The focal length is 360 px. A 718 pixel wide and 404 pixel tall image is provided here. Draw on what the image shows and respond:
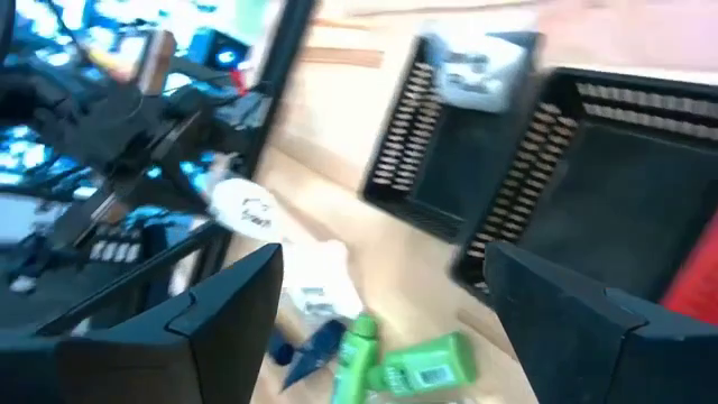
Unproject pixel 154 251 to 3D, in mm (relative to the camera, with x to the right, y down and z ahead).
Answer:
(-940, 240, 1682)

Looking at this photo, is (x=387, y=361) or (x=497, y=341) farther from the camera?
(x=387, y=361)

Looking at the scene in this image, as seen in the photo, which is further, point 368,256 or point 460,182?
point 368,256

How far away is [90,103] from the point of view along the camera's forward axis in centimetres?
30.6

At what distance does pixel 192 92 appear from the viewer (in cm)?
36.4

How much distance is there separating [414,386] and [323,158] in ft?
0.95

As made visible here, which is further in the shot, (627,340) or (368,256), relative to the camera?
(368,256)

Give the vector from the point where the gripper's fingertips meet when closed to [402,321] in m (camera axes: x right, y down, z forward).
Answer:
(0.031, 0.095, 0.231)

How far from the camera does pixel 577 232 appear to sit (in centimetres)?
24.8

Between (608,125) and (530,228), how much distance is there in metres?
0.09

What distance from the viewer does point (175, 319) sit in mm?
62

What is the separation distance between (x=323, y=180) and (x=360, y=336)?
202 millimetres

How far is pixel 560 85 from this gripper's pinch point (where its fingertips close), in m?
0.20

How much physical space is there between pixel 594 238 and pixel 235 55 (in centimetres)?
225.8

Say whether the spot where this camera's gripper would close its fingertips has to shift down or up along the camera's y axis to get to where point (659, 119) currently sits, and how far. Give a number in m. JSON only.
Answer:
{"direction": "up", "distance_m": 0.066}

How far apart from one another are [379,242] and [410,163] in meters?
0.09

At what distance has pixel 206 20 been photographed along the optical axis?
3.52 m

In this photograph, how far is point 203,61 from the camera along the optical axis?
6.717ft

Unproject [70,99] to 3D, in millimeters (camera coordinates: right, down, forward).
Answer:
(-239, -84, 301)

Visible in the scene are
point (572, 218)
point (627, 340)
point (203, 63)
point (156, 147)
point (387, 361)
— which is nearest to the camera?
point (627, 340)

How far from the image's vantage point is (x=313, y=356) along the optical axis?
385 mm

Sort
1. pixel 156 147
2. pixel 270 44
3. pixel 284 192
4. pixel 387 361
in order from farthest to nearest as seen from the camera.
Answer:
1. pixel 270 44
2. pixel 284 192
3. pixel 156 147
4. pixel 387 361

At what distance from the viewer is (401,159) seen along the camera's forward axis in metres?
0.34

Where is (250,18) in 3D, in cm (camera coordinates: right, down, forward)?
(-81.6, -139.1, 278.4)

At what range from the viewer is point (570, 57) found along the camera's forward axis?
0.28 meters

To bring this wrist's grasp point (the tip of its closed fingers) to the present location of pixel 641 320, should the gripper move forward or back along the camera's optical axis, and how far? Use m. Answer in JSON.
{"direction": "back", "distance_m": 0.047}

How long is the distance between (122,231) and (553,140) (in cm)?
177.6
